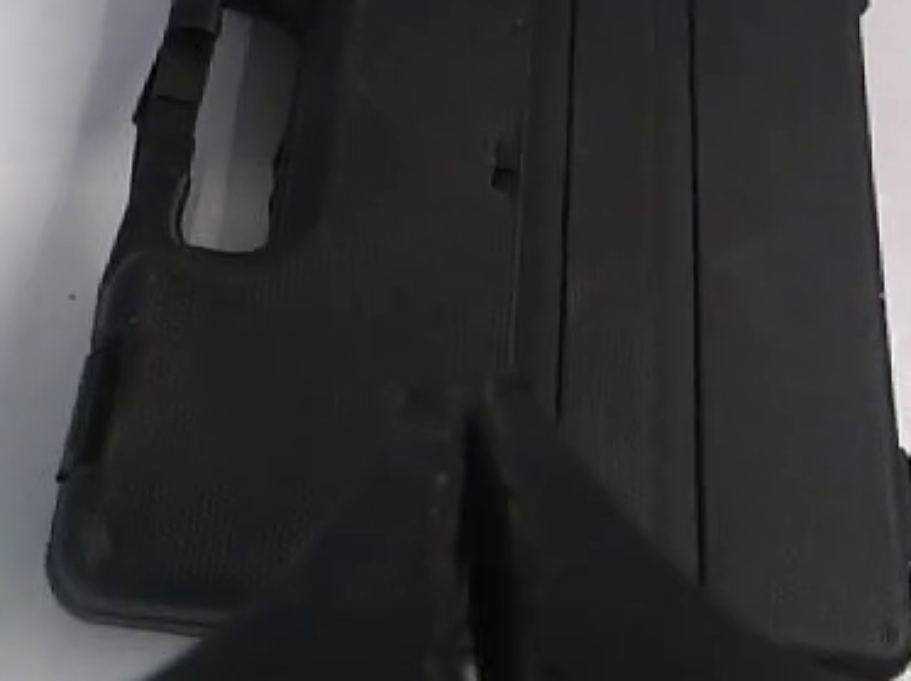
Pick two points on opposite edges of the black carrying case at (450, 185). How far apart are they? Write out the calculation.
Actual size ≈ 21.4 cm
Opposite edges: (135, 162), (875, 217)
Size in pixels = sqrt((875 - 135)^2 + (217 - 162)^2) = 742 px
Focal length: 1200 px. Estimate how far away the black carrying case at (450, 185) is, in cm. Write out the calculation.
Depth = focal length * actual size / size in pixels = 1200 * 21.4 / 742 = 34.6 cm
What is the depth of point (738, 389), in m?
0.322
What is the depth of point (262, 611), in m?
0.075
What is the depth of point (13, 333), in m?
0.334
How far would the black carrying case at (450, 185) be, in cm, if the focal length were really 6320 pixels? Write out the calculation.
Depth = focal length * actual size / size in pixels = 6320 * 21.4 / 742 = 182.3 cm
